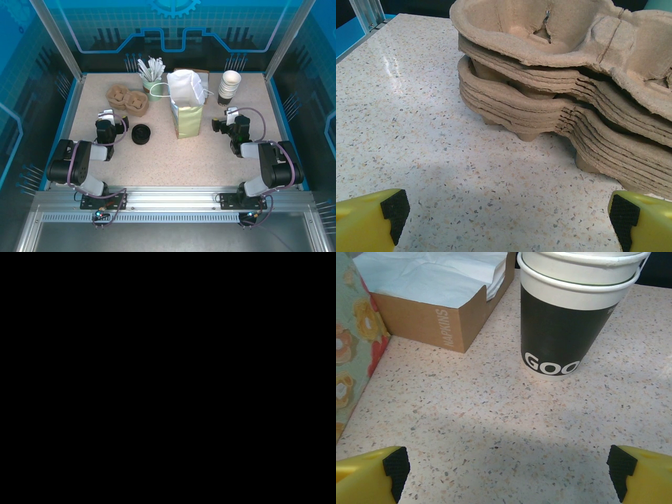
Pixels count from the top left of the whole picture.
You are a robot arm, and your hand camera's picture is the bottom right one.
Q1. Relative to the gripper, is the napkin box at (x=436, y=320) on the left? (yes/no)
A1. Yes.

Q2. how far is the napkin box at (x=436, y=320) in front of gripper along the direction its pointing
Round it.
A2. Approx. 6in.

